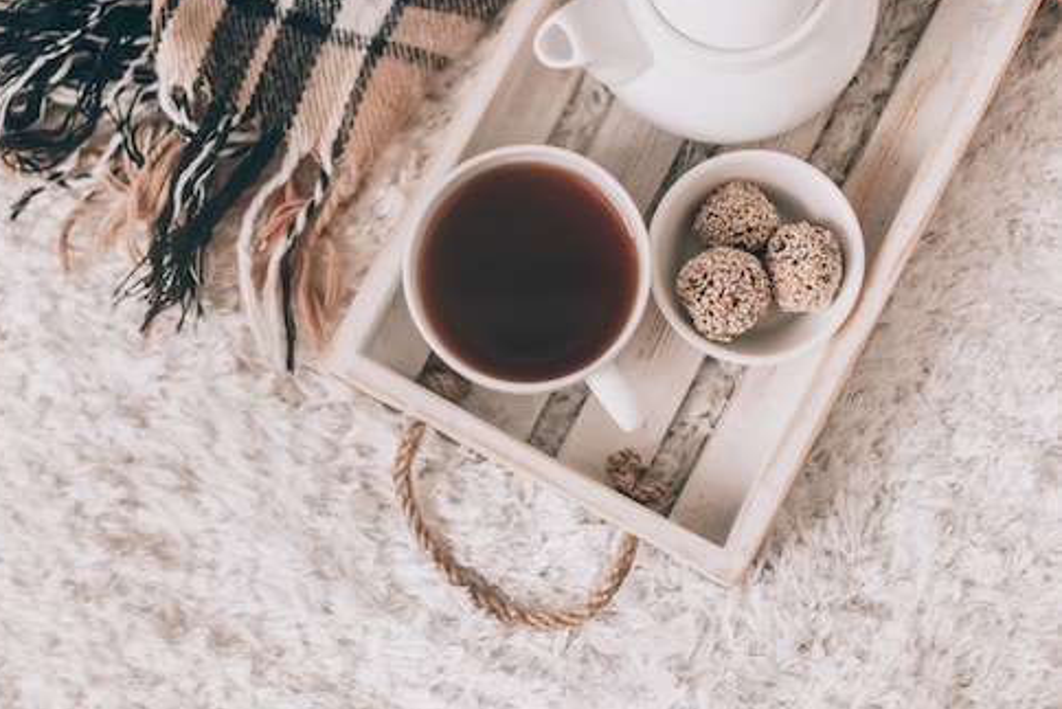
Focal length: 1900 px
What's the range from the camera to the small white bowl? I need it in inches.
37.5
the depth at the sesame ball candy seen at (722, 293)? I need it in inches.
36.0
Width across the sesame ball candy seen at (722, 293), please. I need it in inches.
1.7
